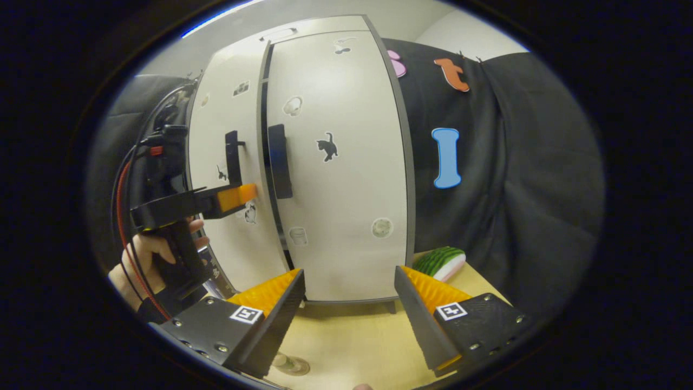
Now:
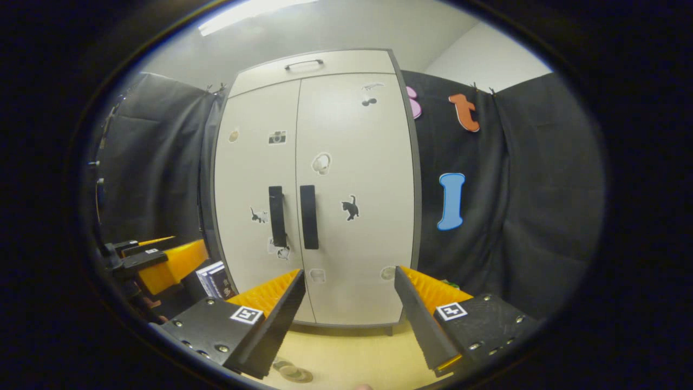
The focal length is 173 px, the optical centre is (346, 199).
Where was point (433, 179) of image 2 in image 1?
[424, 135]
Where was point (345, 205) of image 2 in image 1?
[321, 143]
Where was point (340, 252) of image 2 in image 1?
[320, 204]
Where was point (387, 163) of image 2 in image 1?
[365, 98]
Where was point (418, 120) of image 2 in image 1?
[403, 78]
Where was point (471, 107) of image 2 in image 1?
[458, 70]
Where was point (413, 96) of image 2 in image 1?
[396, 58]
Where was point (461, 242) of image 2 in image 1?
[461, 203]
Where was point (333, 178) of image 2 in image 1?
[306, 118]
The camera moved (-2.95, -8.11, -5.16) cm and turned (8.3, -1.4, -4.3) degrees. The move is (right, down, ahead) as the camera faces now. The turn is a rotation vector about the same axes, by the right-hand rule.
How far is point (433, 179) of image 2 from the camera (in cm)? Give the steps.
Match in image 1: (424, 135)
Lens distortion: too large to triangulate
Depth ≈ 69.2 cm
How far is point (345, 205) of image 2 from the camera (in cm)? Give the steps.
Match in image 1: (321, 143)
Lens distortion: too large to triangulate
Depth ≈ 35.5 cm
